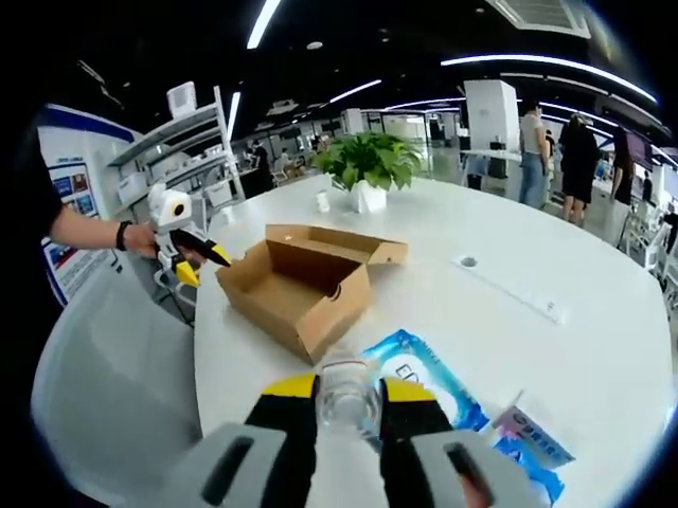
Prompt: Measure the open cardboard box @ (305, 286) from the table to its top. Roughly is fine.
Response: I'd say 0.09m.

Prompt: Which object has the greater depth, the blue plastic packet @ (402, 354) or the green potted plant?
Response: The green potted plant is further.

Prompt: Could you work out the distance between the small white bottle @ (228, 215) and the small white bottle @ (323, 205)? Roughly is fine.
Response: Roughly 0.62m.

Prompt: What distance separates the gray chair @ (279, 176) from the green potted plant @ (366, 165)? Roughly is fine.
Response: Around 5.08m, point to point.

